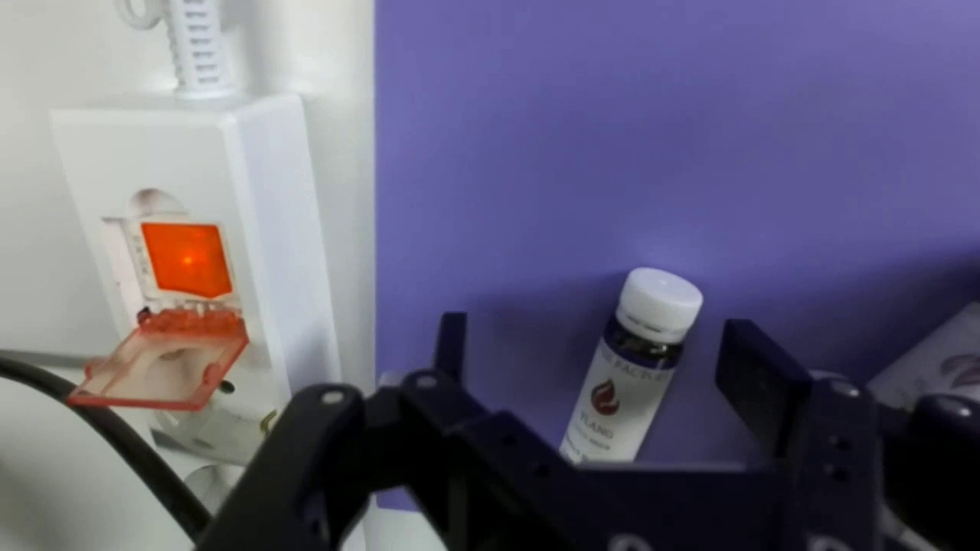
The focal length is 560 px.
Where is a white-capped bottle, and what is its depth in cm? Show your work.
Location: (624, 375)
Opposite edges: (594, 355), (668, 387)
Apparent span = sqrt((668 - 594)^2 + (387 - 355)^2) = 81 px
Real span ≈ 2.4 cm
Distance from the camera = focal length * real span / apparent span = 560 * 2.4 / 81 = 16.6 cm
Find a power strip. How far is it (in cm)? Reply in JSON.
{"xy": [177, 156], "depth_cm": 13.3}
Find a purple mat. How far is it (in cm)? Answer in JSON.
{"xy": [652, 138], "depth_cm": 15.7}
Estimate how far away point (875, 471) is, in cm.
8.8
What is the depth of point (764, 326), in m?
0.18
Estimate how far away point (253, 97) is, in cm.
14.8
